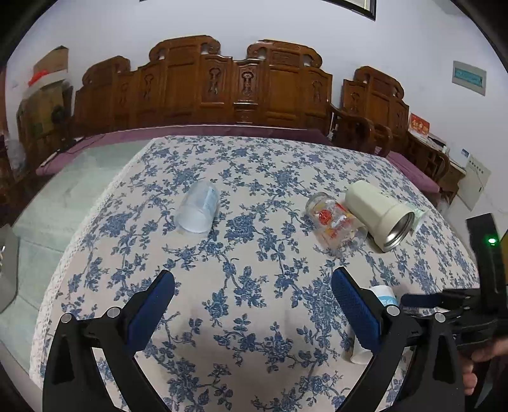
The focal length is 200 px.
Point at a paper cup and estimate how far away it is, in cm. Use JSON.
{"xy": [362, 355], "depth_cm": 15.8}
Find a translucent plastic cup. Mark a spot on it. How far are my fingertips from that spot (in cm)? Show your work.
Where the fingertips would meet: at (253, 266), depth ≈ 13.1 cm
Translucent plastic cup: at (196, 212), depth ≈ 27.6 cm
Forward = object depth − fingertip depth = 27.6 − 13.1 = 14.5 cm
Right of the fingertips ≈ -8.3 cm
Down from the fingertips ≈ -3.9 cm
Straight-line distance = √(forward² + right² + down²) = √(14.5² + (-8.3)² + (-3.9)²) = 17.2 cm
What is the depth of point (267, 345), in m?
0.181
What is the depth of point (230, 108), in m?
1.154
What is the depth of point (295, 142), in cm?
67.5
